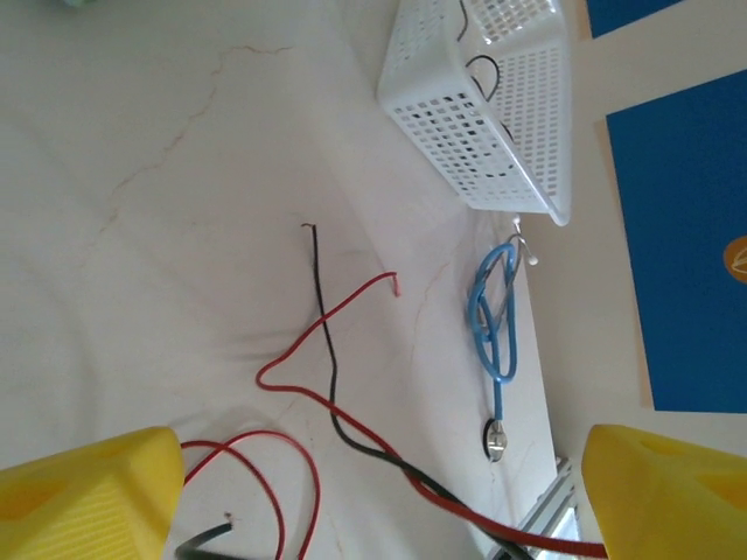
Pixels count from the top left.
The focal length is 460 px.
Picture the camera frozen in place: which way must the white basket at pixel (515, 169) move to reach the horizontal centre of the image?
left
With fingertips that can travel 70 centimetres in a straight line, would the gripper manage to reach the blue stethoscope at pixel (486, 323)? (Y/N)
Y
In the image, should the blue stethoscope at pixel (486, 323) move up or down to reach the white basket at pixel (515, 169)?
up
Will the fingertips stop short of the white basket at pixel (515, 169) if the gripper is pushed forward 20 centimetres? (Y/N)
Y
